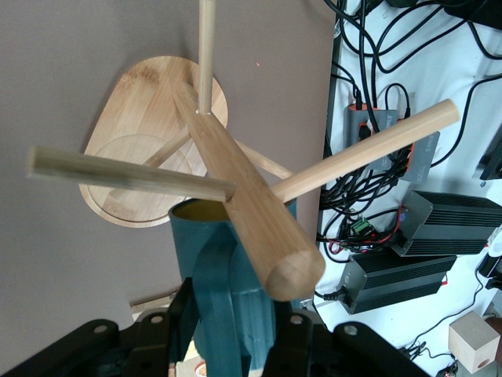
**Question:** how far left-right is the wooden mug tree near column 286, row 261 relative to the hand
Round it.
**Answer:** Estimate: 2 cm to the right.

